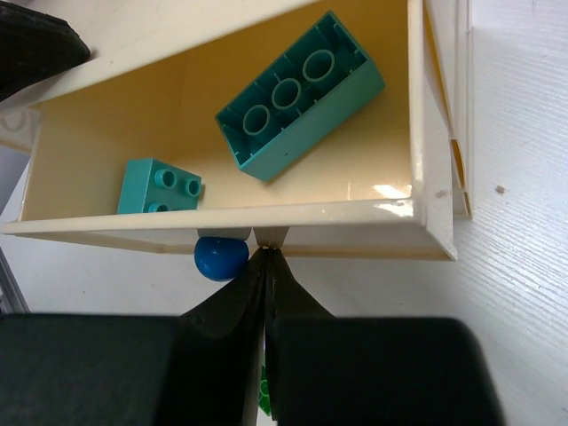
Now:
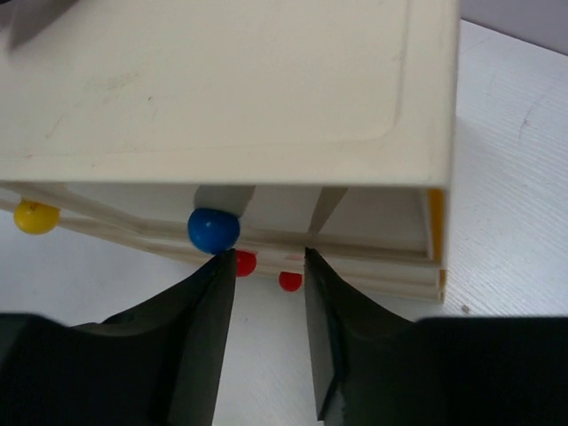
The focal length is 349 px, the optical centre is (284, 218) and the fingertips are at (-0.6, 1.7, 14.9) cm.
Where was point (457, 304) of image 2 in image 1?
[491, 187]
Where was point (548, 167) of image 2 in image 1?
[567, 30]
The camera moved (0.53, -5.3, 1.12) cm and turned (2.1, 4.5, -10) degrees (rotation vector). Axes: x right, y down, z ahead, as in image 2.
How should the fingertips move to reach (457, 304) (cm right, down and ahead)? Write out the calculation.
Same point in image 1: (491, 187)
Lens distortion: small
Without the rotation = (491, 187) rotated by (-2.1, -4.5, 10) degrees = (457, 233)
Shift in y = 233 − 304 = -71 px
Pixels from centre = 233 − 218 = 15 px
Depth = (focal length × move down − pixels from centre × move ahead) / shift = (349 × (-5.3) − 15 × 1.12) / (-71) = (-1849.7 − 16.8) / (-71) = -1866.5 / (-71) = 26.3 cm
Right of the camera ≈ 13.2 cm
Down from the camera ≈ 6.6 cm
Offset = (right, down, depth) − fingertips = (13.2, 6.6, 26.3) − (-0.6, 1.7, 14.9) = (13.8, 4.9, 11.4) cm
Would the fingertips close on that exact spot? no
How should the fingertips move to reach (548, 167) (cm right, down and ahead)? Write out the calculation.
Same point in image 1: (567, 30)
Lens distortion: small
Without the rotation = (567, 30) rotated by (-2.1, -4.5, 10) degrees = (545, 102)
Shift in y = 102 − 167 = -65 px
Pixels from centre = 102 − 218 = -116 px
Depth = (focal length × move down − pixels from centre × move ahead) / shift = (349 × (-5.3) − (-116) × 1.12) / (-65) = (-1849.7 − (-129.92)) / (-65) = -1719.78 / (-65) = 26.5 cm
Right of the camera ≈ 20.4 cm
Down from the camera ≈ -3.9 cm
Offset = (right, down, depth) − fingertips = (20.4, -3.9, 26.5) − (-0.6, 1.7, 14.9) = (21.0, -5.6, 11.6) cm
Would the fingertips close on that exact spot? no
